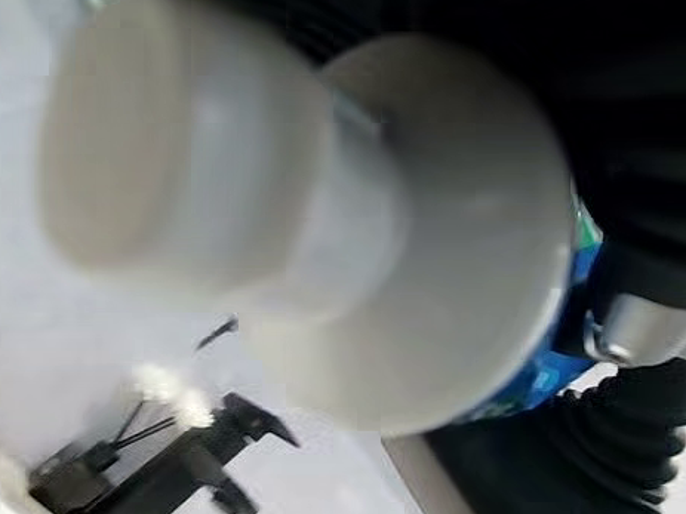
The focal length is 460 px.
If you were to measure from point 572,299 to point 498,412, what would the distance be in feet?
0.18

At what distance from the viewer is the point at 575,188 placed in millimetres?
63

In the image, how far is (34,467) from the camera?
404 mm

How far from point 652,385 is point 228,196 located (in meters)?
0.16

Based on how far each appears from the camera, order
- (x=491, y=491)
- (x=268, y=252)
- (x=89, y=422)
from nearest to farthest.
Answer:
(x=268, y=252), (x=491, y=491), (x=89, y=422)

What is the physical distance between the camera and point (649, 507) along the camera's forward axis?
0.490ft

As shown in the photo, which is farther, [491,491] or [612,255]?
[491,491]

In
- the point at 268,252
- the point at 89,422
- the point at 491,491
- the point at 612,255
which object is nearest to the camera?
the point at 268,252

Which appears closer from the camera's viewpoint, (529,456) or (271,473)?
(529,456)

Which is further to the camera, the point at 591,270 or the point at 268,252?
the point at 591,270

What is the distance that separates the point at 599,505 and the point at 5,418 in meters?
0.45

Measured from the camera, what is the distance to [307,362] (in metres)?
0.06

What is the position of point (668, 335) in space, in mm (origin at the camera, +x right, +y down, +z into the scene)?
(62, 15, 82)

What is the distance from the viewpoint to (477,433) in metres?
0.15

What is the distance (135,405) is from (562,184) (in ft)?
1.59

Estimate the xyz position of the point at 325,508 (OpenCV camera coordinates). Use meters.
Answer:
(-0.023, 0.311, 0.546)

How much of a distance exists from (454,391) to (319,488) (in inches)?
22.14

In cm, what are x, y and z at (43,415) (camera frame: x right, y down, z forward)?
(-25.8, 13.9, 41.9)

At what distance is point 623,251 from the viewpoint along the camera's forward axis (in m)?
0.07

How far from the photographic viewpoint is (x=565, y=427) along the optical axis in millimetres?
155

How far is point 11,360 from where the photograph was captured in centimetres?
41.5

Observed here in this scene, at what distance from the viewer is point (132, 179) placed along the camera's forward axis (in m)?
0.04

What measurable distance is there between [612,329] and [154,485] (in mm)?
419
